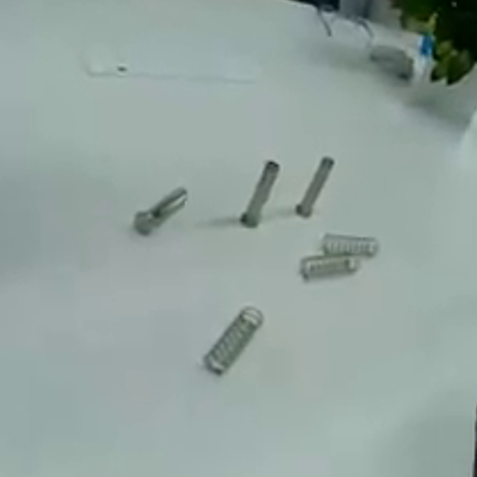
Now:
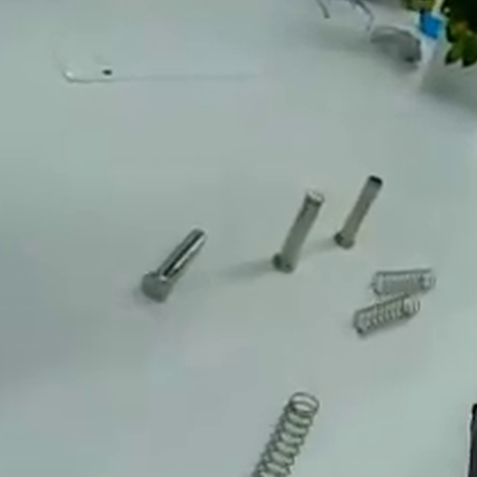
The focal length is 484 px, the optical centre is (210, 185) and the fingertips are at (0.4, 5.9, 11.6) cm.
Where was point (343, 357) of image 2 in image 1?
[288, 292]
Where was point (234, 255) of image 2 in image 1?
[210, 212]
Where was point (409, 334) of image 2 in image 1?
[350, 286]
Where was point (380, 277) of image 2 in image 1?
[328, 238]
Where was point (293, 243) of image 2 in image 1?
[256, 203]
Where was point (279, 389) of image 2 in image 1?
[231, 303]
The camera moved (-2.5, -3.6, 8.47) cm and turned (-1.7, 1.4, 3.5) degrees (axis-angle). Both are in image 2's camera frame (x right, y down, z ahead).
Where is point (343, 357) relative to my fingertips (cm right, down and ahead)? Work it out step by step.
In image 1: (288, 292)
Lens distortion: too large to triangulate
Estimated depth ≈ 26.2 cm
Right of the camera ≈ 7.7 cm
Down from the camera ≈ 10.0 cm
From the fingertips = (right, down, depth) - fingertips = (7.7, 10.0, 26.2) - (0.4, 5.9, 11.6) = (7.3, 4.1, 14.6) cm
Between the fingers? no
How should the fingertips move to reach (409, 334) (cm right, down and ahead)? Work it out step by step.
In image 1: (350, 286)
Lens distortion: too large to triangulate
Estimated depth ≈ 28.9 cm
Right of the camera ≈ 13.1 cm
Down from the camera ≈ 9.8 cm
From the fingertips = (right, down, depth) - fingertips = (13.1, 9.8, 28.9) - (0.4, 5.9, 11.6) = (12.7, 3.9, 17.3) cm
Between the fingers? no
